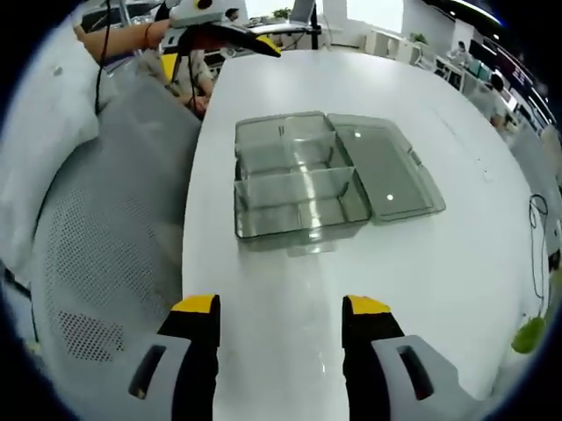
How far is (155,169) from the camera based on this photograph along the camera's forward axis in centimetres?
21.0

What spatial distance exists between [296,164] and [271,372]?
23.3cm

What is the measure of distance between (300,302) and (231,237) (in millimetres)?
97

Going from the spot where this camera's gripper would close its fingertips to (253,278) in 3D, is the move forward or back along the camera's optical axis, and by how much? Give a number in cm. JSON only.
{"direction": "forward", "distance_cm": 4.5}

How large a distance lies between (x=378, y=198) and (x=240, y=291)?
16.5 centimetres

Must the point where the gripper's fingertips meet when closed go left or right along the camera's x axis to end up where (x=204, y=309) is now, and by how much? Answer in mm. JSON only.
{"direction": "left", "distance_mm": 44}

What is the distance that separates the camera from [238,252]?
7.20 inches

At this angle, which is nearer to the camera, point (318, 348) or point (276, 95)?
point (318, 348)

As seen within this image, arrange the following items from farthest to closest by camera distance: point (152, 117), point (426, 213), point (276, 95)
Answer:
point (276, 95) > point (152, 117) > point (426, 213)

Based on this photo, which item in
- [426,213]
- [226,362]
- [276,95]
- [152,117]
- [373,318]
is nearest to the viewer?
[373,318]

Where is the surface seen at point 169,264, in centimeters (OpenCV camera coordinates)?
(-13.0, 5.7, 18.2)

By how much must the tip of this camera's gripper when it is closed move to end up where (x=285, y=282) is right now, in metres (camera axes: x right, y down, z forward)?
(0.000, 0.002, 0.041)

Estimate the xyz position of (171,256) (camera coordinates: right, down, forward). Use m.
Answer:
(-0.131, 0.049, 0.190)

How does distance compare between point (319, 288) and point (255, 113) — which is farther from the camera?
point (255, 113)

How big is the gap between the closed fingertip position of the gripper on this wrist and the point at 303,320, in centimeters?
4.4

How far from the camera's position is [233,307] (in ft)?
0.52

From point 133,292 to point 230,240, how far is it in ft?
0.39

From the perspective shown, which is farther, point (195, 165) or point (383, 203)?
point (195, 165)

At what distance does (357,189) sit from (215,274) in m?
0.16

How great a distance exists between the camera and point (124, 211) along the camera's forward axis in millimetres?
155

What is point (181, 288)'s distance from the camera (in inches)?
7.10

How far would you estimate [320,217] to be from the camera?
19.3cm

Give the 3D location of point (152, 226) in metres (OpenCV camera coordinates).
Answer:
(-0.155, 0.014, 0.184)

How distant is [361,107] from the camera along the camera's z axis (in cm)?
29.6

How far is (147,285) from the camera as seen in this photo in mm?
146

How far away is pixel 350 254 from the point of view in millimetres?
174

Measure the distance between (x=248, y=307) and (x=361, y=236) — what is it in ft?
0.44
